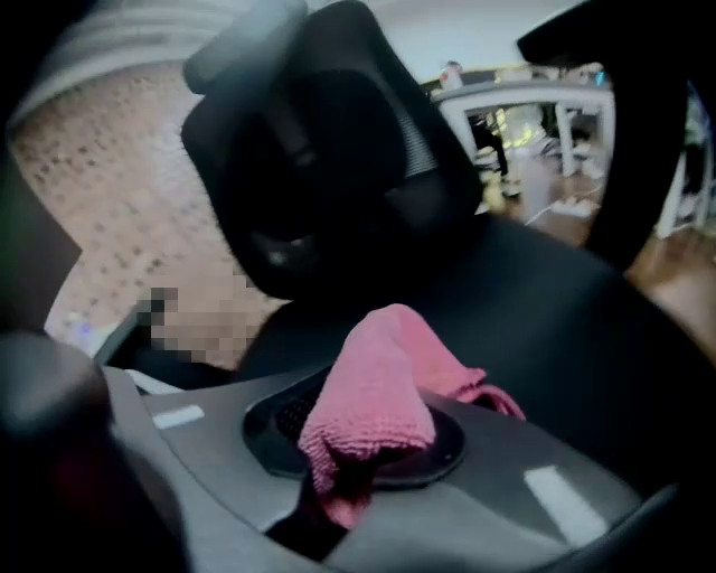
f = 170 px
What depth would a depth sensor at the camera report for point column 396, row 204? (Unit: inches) Roughly 9.0 inches
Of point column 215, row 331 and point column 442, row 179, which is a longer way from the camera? Point column 215, row 331
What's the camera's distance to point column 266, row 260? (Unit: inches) Roughly 11.5 inches
